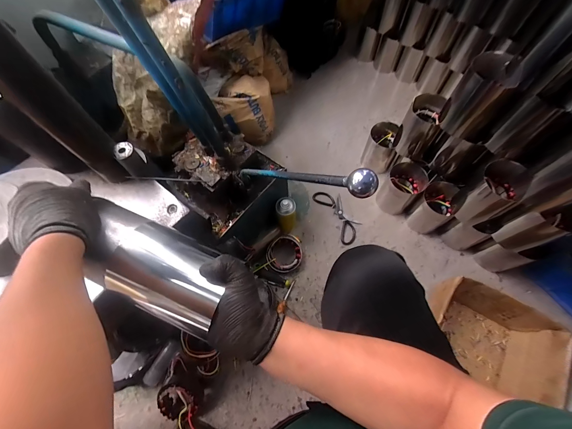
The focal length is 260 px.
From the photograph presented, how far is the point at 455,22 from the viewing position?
94.6cm

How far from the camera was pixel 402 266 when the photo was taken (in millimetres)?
415

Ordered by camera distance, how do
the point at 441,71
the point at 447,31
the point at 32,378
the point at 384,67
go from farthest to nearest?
the point at 384,67
the point at 441,71
the point at 447,31
the point at 32,378

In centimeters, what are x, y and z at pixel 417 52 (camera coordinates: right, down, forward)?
(56.6, -70.1, 112.3)

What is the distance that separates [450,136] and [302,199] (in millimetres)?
500

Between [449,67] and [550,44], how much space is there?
0.68 metres

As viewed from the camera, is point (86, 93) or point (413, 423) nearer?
point (413, 423)

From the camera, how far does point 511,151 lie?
0.70 meters

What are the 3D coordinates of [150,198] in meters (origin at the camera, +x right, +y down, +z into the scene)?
(-0.268, -0.031, 0.514)

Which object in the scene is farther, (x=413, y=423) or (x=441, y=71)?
(x=441, y=71)

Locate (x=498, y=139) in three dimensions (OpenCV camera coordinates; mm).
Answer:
(553, -194, 677)

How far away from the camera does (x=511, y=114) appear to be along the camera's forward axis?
611 millimetres

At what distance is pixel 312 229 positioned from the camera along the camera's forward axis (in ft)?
3.08

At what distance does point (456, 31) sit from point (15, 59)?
1265 millimetres

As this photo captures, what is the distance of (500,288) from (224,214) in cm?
94.1

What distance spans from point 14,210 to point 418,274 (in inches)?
37.99

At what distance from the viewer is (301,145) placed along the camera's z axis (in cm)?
110.5

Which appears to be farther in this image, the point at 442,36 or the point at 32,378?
the point at 442,36

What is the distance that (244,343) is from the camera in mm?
310

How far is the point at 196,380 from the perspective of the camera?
71.8cm

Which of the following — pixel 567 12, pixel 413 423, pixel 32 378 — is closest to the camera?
pixel 32 378

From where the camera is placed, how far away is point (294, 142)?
3.641 ft

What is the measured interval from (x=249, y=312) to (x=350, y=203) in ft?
2.37
